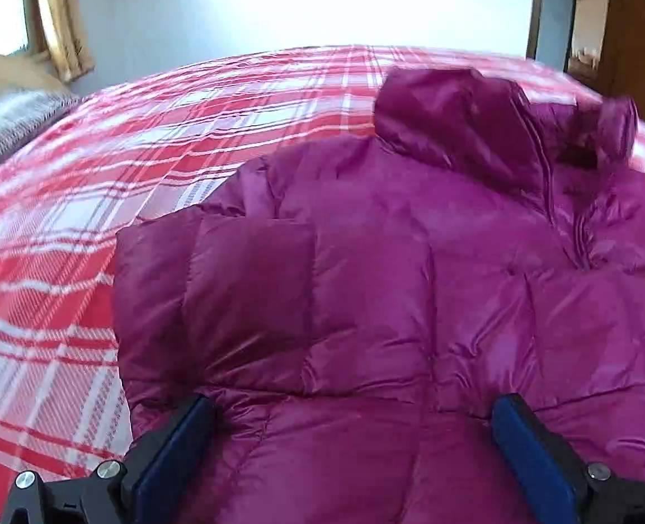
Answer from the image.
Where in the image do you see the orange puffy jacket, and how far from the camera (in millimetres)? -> There isn't an orange puffy jacket in this view.
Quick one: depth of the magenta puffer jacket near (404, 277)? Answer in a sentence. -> It's 122mm away.
